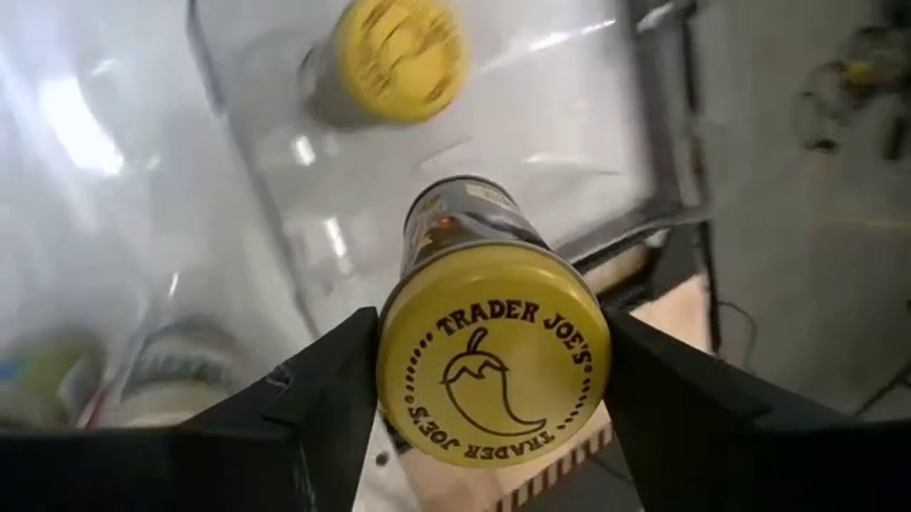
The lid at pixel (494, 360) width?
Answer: 44 millimeters
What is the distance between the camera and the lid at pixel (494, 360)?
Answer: 86 millimeters
